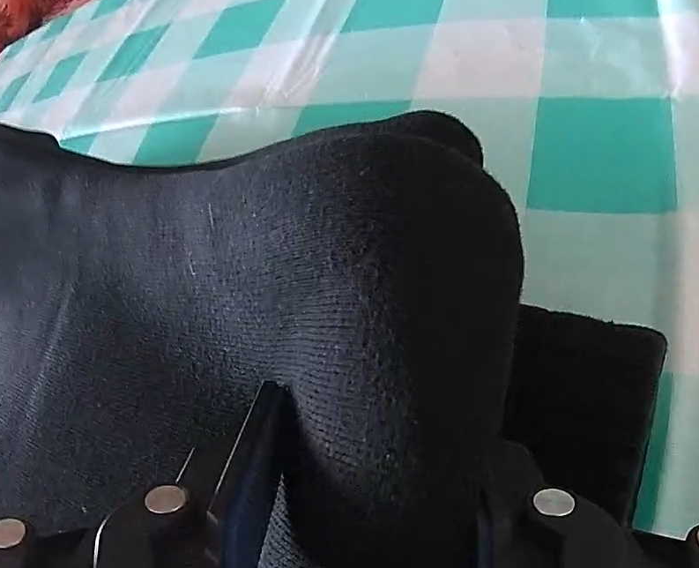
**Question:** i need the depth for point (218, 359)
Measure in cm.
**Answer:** 14

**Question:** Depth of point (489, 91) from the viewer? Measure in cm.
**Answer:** 22

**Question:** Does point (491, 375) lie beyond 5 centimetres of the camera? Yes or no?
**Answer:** Yes.

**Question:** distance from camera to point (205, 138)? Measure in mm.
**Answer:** 282

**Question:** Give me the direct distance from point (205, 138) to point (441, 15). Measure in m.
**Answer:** 0.14

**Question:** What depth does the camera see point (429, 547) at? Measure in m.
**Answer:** 0.09

